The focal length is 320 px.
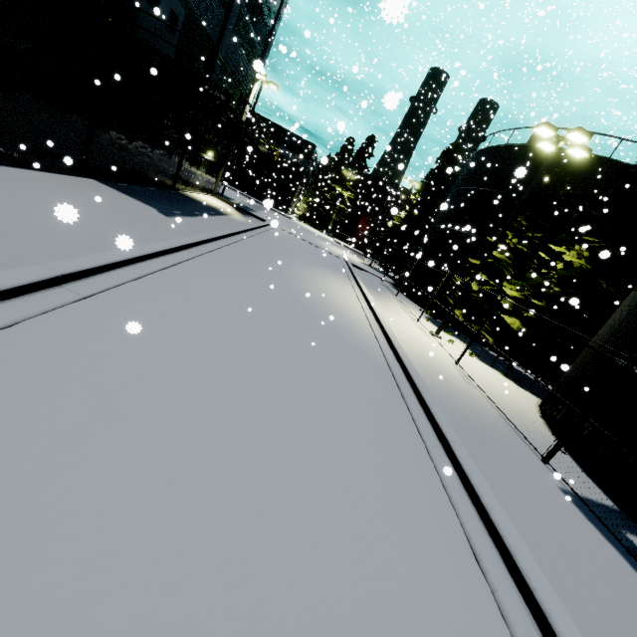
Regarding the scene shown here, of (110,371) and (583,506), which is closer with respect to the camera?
(110,371)

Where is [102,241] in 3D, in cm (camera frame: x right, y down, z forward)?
(-562, -200, 827)

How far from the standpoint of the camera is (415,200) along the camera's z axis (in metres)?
32.8

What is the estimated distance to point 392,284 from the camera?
29.5 m

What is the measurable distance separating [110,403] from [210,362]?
174 centimetres

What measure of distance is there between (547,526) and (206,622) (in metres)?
5.97

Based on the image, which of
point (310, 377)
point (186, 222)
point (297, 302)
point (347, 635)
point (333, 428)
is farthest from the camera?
point (186, 222)

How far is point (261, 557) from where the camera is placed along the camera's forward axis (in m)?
2.88

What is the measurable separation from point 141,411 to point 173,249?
6.46 meters

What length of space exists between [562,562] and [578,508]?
2.05 m

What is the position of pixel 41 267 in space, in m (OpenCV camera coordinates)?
(-4.30, -0.80, 4.95)

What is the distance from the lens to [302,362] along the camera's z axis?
6.82m

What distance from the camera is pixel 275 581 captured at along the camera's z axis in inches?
109

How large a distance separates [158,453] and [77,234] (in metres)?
7.11

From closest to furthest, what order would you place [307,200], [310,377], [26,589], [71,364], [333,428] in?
[26,589] → [71,364] → [333,428] → [310,377] → [307,200]

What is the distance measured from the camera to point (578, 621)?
13.7 ft

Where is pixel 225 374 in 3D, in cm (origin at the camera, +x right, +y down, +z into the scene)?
(-150, 91, 513)

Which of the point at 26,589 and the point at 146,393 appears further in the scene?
the point at 146,393

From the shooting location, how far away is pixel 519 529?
534 centimetres

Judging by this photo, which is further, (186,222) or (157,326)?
(186,222)

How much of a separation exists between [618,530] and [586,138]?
13535 millimetres

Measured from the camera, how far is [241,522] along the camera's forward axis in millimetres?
3104

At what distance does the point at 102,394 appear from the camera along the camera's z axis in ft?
12.1
